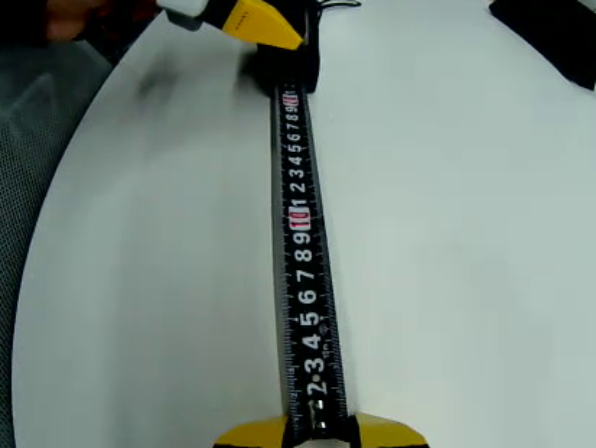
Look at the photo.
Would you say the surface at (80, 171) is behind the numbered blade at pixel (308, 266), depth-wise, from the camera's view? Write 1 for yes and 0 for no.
1
